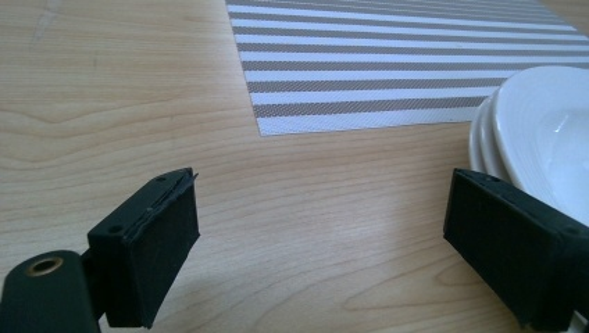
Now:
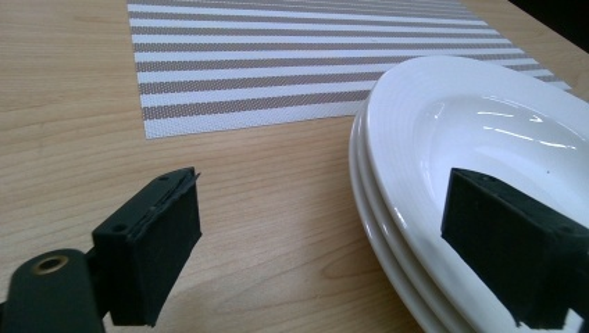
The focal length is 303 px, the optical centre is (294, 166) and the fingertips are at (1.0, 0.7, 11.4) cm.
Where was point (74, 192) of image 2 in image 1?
[206, 182]
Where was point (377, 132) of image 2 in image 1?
[507, 136]
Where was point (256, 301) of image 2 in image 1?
[378, 301]
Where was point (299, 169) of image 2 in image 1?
[403, 175]
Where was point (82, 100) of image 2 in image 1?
[201, 96]
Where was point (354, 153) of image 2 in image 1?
[479, 158]
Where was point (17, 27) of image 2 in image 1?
[140, 26]
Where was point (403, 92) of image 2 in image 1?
[526, 101]
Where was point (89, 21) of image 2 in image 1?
[197, 21]
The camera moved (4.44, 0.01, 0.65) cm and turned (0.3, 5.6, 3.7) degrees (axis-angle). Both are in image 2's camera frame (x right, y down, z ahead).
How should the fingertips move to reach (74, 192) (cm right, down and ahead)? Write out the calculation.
Match in image 1: (206, 182)
Lens distortion: small
Corrected for the turn = (206, 182) rotated by (-0.3, -5.6, -3.7) degrees = (174, 191)
Parallax in x = 174 - 74 = 100 px
Pixels from centre = 174 - 294 = -120 px
Depth = (focal length × move right - pixels from centre × move ahead) / parallax = (303 × 4.44 - (-120) × 0.65) / 100 = (1345.32 - (-78)) / 100 = 1423.32 / 100 = 14.2 cm
Right of the camera = (x - centre x) × depth / focal length = (74 - 294) × 14.2 / 303 = -10.3 cm
Down from the camera = (y - centre y) × depth / focal length = (192 - 166) × 14.2 / 303 = 1.2 cm
From the fingertips = (right, down, depth) - fingertips = (-10.3, 1.2, 14.2) - (1.0, 0.7, 11.4) = (-11.3, 0.5, 2.8) cm
Is that point where the fingertips would close? no
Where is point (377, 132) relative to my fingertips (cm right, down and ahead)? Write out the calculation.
Match in image 1: (507, 136)
Lens distortion: small
Corrected for the turn = (507, 136) rotated by (-0.3, -5.6, -3.7) degrees = (463, 127)
Parallax in x = 463 - 377 = 86 px
Pixels from centre = 463 - 294 = 169 px
Depth = (focal length × move right - pixels from centre × move ahead) / parallax = (303 × 4.44 - 169 × 0.65) / 86 = (1345.32 - 109.85) / 86 = 1235.47 / 86 = 14.4 cm
Right of the camera = (x - centre x) × depth / focal length = (377 - 294) × 14.4 / 303 = 3.9 cm
Down from the camera = (y - centre y) × depth / focal length = (132 - 166) × 14.4 / 303 = -1.6 cm
From the fingertips = (right, down, depth) - fingertips = (3.9, -1.6, 14.4) - (1.0, 0.7, 11.4) = (2.9, -2.3, 3.0) cm
Is that point where the fingertips would close? no
